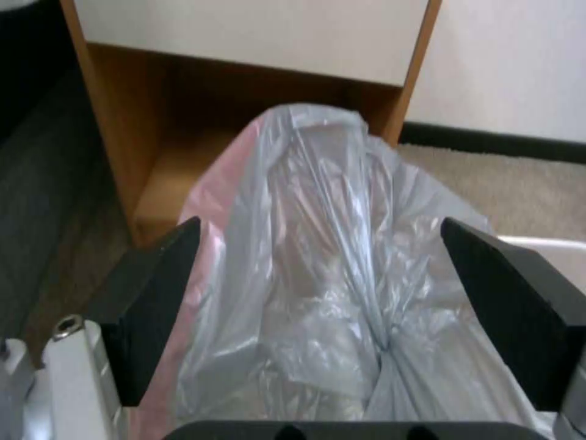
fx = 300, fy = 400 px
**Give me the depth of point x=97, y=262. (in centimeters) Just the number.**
48.7

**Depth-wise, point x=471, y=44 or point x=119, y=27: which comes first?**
point x=119, y=27

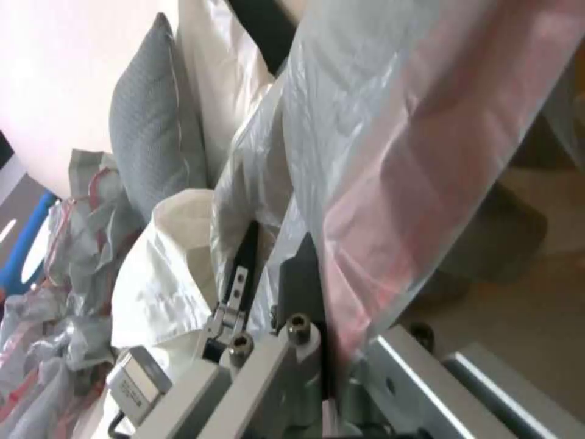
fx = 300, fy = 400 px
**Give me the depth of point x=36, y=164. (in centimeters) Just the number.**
300.6

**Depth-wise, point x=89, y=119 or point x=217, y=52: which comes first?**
point x=217, y=52

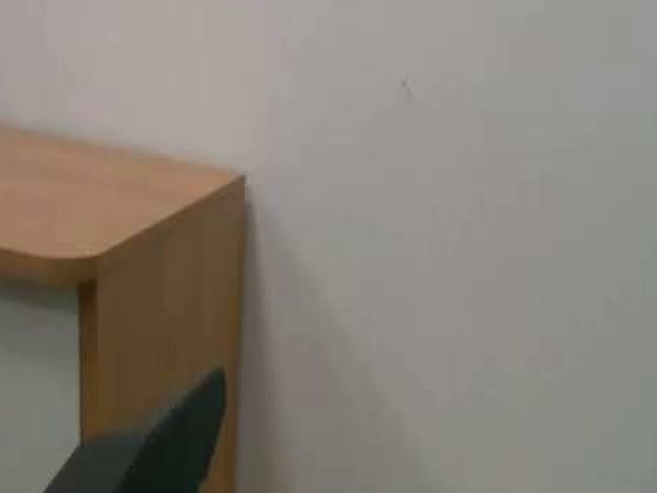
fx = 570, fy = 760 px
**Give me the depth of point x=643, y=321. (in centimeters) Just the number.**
66.2

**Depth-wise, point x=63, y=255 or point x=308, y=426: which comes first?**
point x=63, y=255

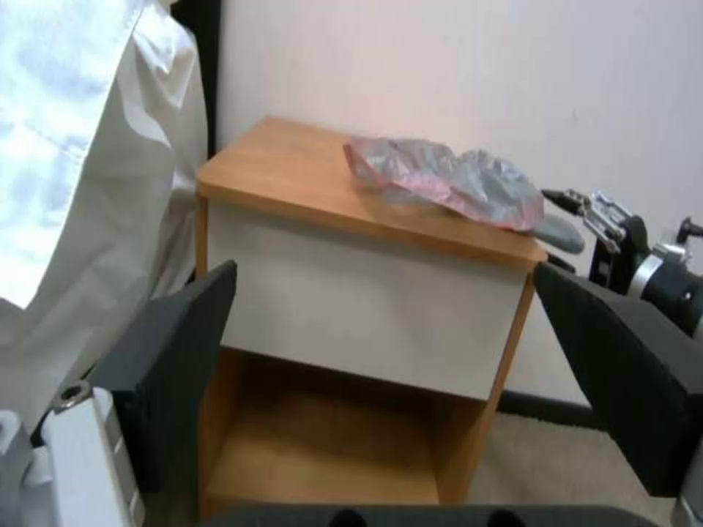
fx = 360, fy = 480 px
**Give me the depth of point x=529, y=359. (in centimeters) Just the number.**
83.8

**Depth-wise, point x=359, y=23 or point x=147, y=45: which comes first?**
point x=147, y=45

